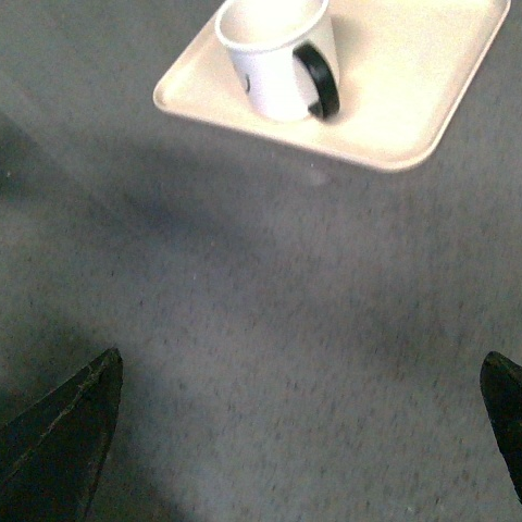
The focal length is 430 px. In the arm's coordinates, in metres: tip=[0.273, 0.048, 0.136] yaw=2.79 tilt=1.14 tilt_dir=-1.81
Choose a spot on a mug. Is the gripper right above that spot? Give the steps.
Mug: at (299, 48)
Going straight down, the gripper lands at: (353, 485)
Error right in the image ≈ -0.004 m
Error up in the image ≈ 0.280 m
Image right, in the arm's axes = (cos(yaw), sin(yaw)) = (cos(2.79), sin(2.79)) = (-0.939, 0.344)
Image up, in the arm's axes = (-sin(yaw), cos(yaw)) = (-0.344, -0.939)
Move = error right × image right + error up × image up = -0.004 × (-0.939, 0.344) + 0.280 × (-0.344, -0.939) = (-0.093, -0.264) m
New position = tip + move = (0.273, 0.048) + (-0.093, -0.264) = (0.180, -0.216) m
Distance to move = √((-0.093)² + (-0.264)²) = 0.280 m
Lined up (within 0.02 m)? 0.280 ≥ 0.02, so no
